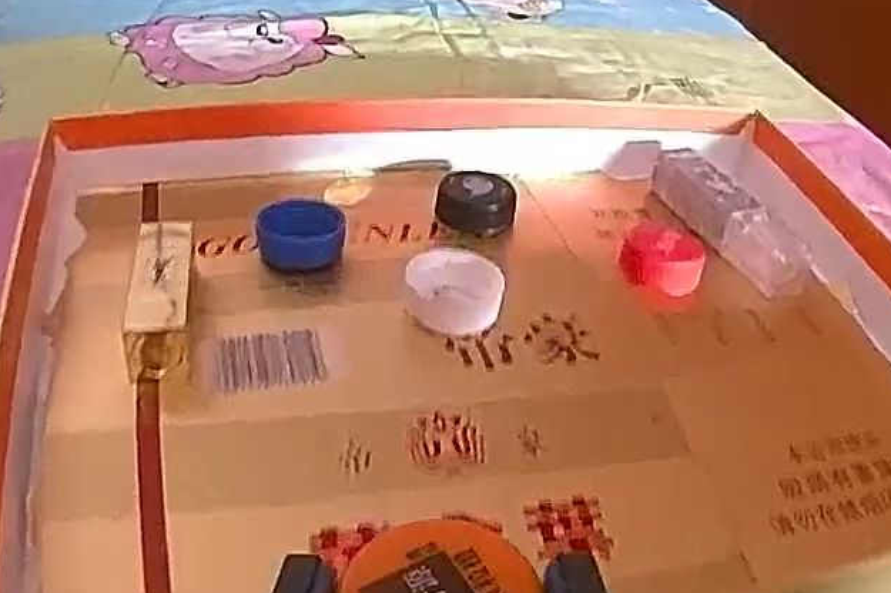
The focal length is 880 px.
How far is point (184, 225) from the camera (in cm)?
27.0
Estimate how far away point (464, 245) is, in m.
0.312
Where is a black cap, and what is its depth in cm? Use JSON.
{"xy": [475, 203], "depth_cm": 31.4}
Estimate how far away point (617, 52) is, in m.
0.497
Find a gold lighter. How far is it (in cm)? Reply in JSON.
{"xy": [157, 307], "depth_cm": 23.5}
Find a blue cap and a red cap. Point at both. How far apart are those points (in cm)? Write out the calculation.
Blue cap: pixel (298, 230), depth ≈ 29.0 cm
Red cap: pixel (662, 257), depth ≈ 29.6 cm
Offset across the image ≈ 12.5 cm
Depth offset = 29.6 - 29.0 = 0.6 cm
Total distance = √(offset across the image² + depth offset²) = √(12.5² + 0.6²) = 12.5 cm
